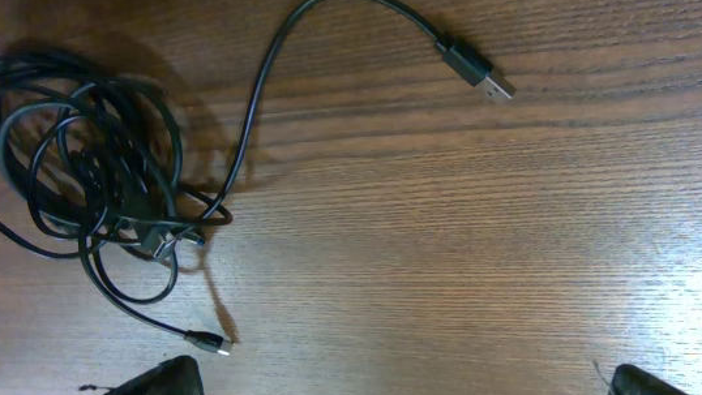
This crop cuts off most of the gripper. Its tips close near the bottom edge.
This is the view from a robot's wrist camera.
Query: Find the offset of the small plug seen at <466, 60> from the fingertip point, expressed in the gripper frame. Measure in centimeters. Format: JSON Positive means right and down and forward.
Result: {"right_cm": 2.2, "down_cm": -6.2, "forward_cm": 10.5}
